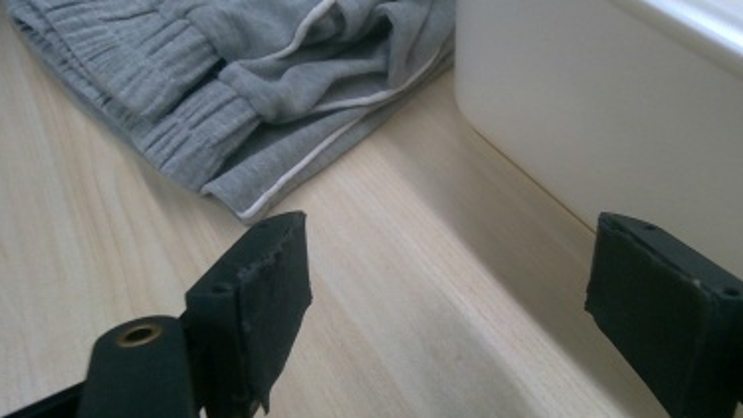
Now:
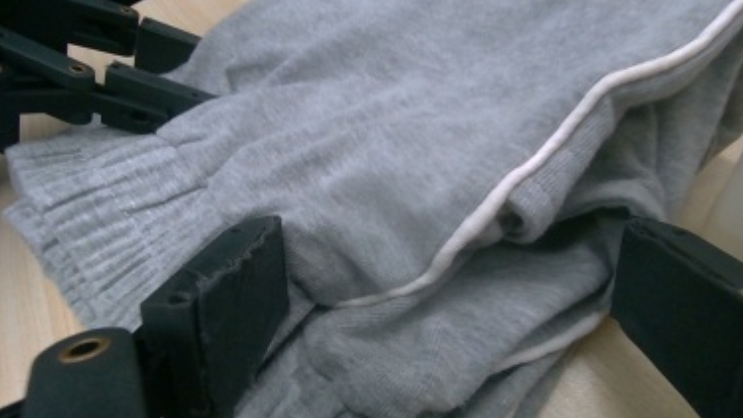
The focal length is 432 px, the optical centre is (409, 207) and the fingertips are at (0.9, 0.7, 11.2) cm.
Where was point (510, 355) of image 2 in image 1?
[333, 96]
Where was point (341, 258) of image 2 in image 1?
[240, 32]
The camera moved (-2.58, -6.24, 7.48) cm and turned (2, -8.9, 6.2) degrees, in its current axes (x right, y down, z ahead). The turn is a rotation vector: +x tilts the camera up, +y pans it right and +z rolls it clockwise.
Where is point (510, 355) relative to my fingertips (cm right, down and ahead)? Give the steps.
Match in image 1: (333, 96)
Lens distortion: small
With the camera's turn undone = (333, 96) rotated by (-2, 8.9, -6.2) degrees = (391, 119)
Shift in y = 119 - 355 = -236 px
Pixels from centre = 119 - 207 = -88 px
Depth = (focal length × move down - pixels from centre × move ahead) / shift = (432 × (-6.24) - (-88) × 7.48) / (-236) = (-2695.68 - (-658.24)) / (-236) = -2037.44 / (-236) = 8.6 cm
Right of the camera = (x - centre x) × depth / focal length = (510 - 409) × 8.6 / 432 = 2.0 cm
Down from the camera = (y - centre y) × depth / focal length = (355 - 207) × 8.6 / 432 = 2.9 cm
Offset = (right, down, depth) - fingertips = (2.0, 2.9, 8.6) - (0.9, 0.7, 11.2) = (1.1, 2.2, -2.6) cm
Between the fingers? maybe
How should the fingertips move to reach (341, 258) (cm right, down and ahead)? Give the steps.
Match in image 1: (240, 32)
Lens distortion: small
With the camera's turn undone = (240, 32) rotated by (-2, 8.9, -6.2) degrees = (299, 72)
Shift in y = 72 - 258 = -186 px
Pixels from centre = 72 - 207 = -135 px
Depth = (focal length × move down - pixels from centre × move ahead) / shift = (432 × (-6.24) - (-135) × 7.48) / (-186) = (-2695.68 - (-1009.8)) / (-186) = -1685.88 / (-186) = 9.1 cm
Right of the camera = (x - centre x) × depth / focal length = (341 - 409) × 9.1 / 432 = -1.4 cm
Down from the camera = (y - centre y) × depth / focal length = (258 - 207) × 9.1 / 432 = 1.1 cm
Offset = (right, down, depth) - fingertips = (-1.4, 1.1, 9.1) - (0.9, 0.7, 11.2) = (-2.3, 0.4, -2.1) cm
Between the fingers? maybe
